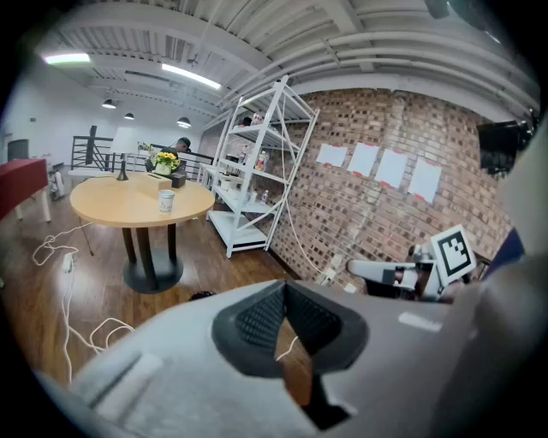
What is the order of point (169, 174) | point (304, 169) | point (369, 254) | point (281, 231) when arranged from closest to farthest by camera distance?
point (169, 174) → point (369, 254) → point (304, 169) → point (281, 231)

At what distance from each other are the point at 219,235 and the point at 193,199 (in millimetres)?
1022

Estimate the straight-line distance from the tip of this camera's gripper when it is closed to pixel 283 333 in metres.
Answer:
1.037

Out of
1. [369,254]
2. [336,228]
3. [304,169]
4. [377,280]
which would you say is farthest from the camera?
[304,169]

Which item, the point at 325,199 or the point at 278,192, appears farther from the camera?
the point at 278,192

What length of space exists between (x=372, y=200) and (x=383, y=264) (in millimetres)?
963

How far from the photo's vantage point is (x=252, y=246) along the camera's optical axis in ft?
4.967

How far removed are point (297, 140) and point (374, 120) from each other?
0.855 metres

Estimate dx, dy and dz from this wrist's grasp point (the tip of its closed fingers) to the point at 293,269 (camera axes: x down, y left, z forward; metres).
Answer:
(0.518, -0.157, 1.297)

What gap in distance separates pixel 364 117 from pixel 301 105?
67.5cm

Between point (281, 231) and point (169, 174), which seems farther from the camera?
point (281, 231)

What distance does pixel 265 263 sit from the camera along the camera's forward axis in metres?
1.456

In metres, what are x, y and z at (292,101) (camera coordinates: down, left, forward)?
(-1.124, -0.130, 0.975)

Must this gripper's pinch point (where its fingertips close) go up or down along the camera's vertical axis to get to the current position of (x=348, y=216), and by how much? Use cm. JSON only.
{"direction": "up", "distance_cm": 7.8}

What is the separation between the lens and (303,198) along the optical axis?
1340 millimetres

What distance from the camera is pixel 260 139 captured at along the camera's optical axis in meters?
0.972

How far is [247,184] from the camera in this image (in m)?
1.092

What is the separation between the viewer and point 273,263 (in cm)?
152.6

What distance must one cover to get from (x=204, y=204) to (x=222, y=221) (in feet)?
3.260

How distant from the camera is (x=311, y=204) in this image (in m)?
1.273

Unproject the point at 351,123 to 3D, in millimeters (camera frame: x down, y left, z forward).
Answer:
(-899, -683, 955)

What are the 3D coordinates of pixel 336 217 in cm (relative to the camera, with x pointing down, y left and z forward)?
(-1.1, -51.0, 109.4)

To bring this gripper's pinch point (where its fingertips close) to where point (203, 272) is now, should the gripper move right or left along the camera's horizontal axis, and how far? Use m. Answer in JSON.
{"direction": "left", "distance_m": 0.686}

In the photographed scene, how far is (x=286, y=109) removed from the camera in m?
1.167

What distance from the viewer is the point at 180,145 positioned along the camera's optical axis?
137.1cm

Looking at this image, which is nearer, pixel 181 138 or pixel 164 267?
pixel 164 267

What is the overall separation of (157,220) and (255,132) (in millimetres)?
1134
